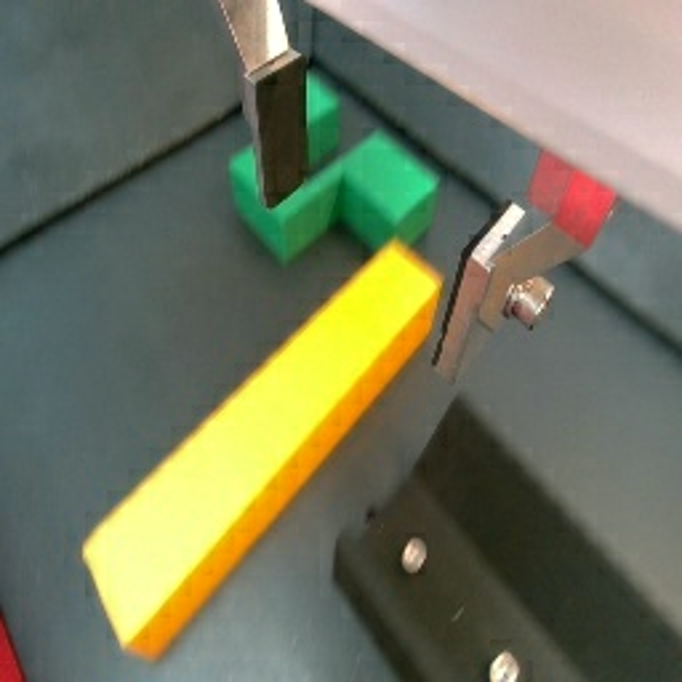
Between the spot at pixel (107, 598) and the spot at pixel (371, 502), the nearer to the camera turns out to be the spot at pixel (107, 598).
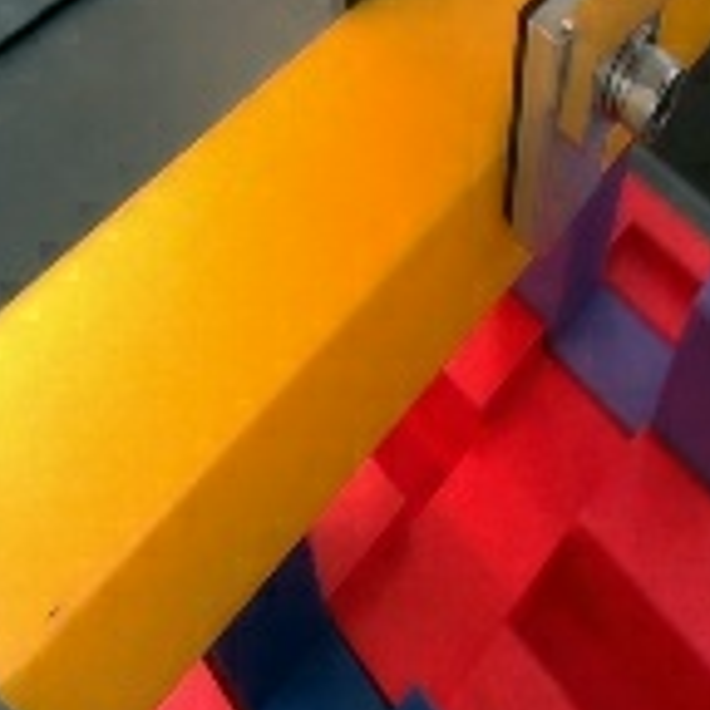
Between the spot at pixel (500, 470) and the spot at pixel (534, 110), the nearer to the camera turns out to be the spot at pixel (534, 110).
